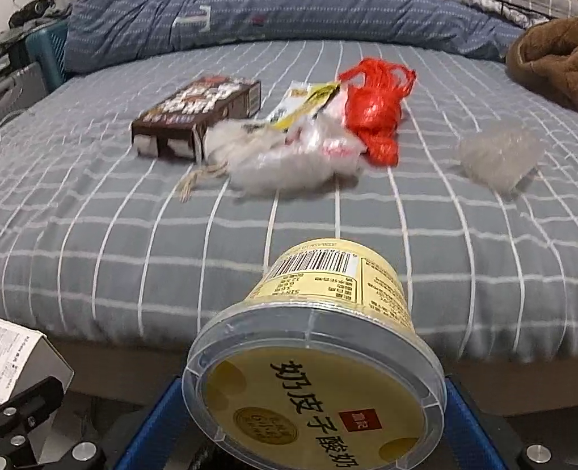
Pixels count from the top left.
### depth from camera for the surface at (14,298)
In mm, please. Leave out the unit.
274

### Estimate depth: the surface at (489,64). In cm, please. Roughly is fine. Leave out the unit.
79

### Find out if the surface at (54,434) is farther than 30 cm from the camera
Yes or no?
yes

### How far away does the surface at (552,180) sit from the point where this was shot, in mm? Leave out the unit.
314

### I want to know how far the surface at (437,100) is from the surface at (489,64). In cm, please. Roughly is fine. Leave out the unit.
53

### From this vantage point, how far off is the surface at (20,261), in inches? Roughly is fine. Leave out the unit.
11

